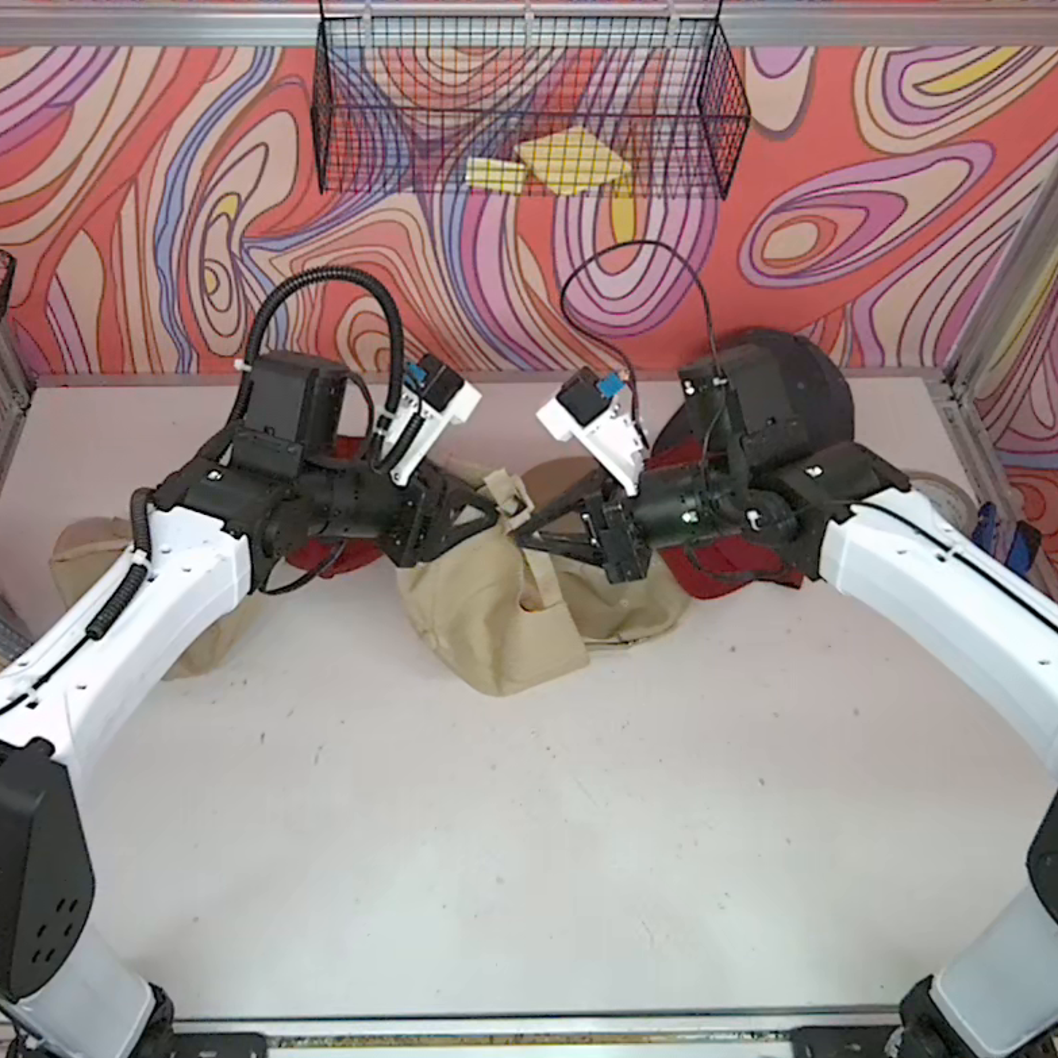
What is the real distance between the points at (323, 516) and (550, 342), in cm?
61.8
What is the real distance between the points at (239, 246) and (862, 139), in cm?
68.3
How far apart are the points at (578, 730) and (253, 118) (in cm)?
69.0
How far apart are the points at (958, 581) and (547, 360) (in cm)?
77.0
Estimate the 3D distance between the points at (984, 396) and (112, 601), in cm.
113.5
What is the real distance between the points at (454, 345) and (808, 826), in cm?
67.2
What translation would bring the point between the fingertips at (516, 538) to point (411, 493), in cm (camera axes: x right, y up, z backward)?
-8.0, 3.6, 6.7
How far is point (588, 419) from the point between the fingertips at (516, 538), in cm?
12.3
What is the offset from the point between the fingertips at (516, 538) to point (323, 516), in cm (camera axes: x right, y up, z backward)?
-14.1, 2.0, 8.0
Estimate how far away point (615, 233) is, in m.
1.12
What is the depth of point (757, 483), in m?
0.63
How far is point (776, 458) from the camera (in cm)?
66.1
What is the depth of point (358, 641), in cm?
102.7
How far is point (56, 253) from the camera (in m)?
1.12
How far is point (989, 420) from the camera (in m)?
1.23
